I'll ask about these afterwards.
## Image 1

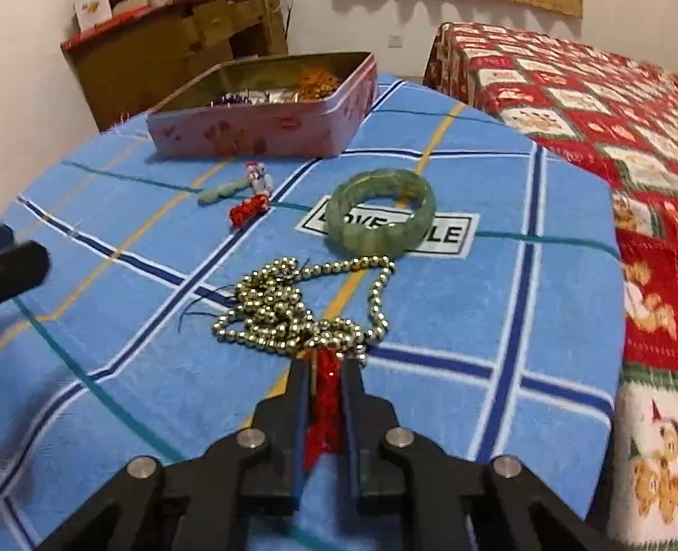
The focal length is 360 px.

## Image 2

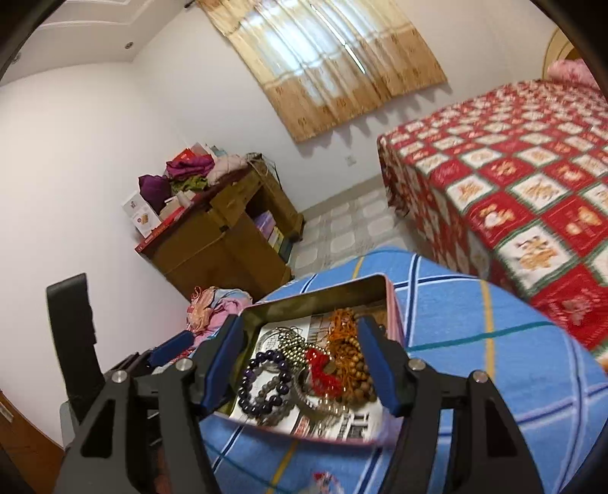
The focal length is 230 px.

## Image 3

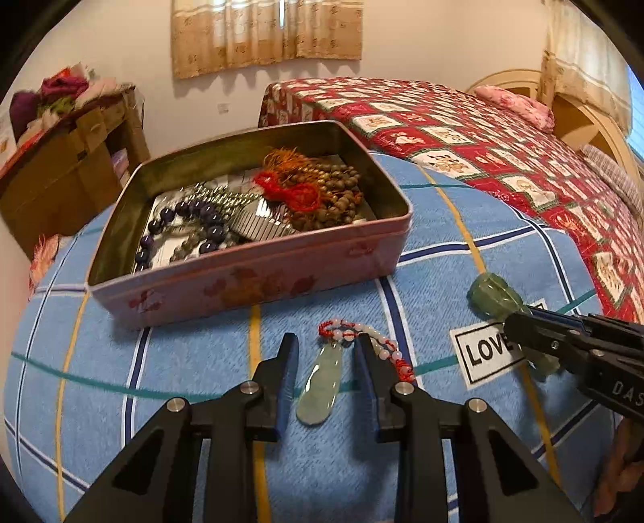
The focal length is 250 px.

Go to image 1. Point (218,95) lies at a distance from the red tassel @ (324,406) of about 40.1 cm.
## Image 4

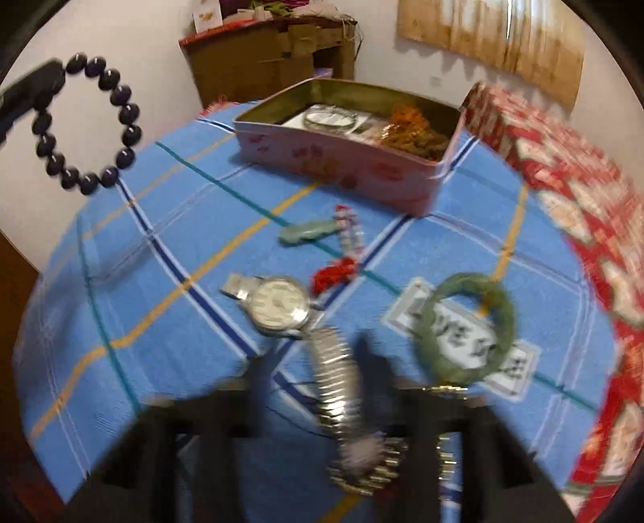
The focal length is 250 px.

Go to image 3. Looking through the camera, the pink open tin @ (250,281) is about 12.2 cm away.
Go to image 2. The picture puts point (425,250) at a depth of 106.3 cm.
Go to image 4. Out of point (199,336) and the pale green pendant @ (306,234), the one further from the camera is the pale green pendant @ (306,234).
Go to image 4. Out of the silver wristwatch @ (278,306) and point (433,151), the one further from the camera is point (433,151).
